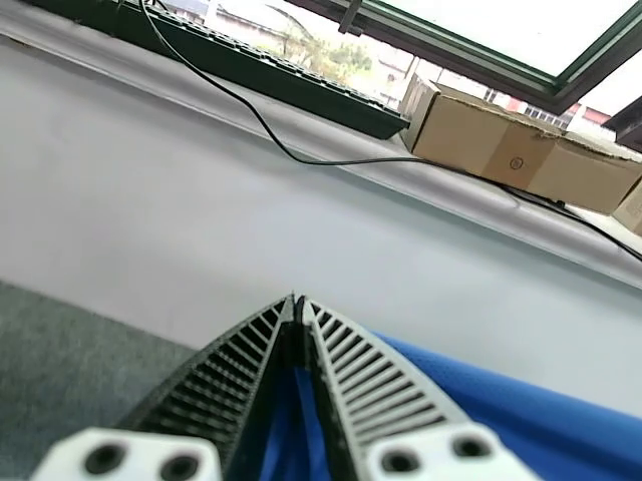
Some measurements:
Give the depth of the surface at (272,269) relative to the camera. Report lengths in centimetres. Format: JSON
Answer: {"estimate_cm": 44.4}
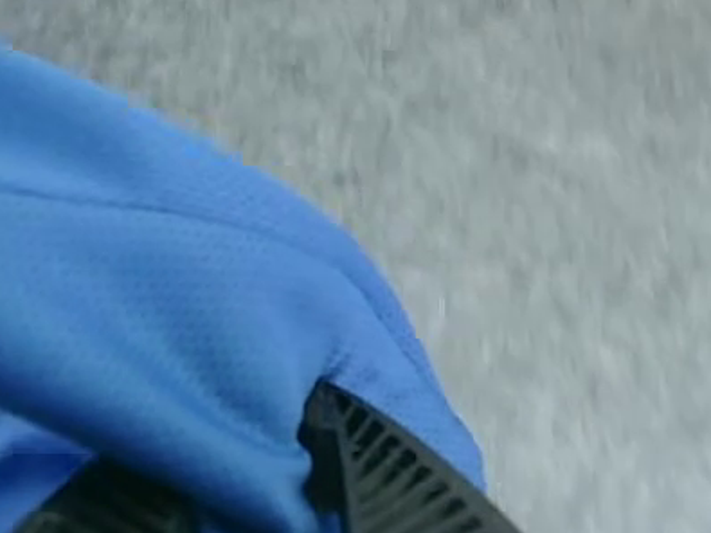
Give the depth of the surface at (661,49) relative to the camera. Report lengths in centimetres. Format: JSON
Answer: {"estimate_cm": 40.5}
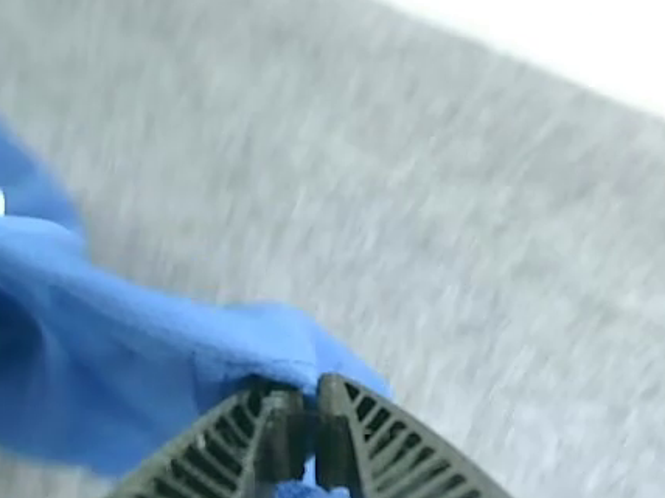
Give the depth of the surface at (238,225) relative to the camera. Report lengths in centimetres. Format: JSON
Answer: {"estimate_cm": 33.4}
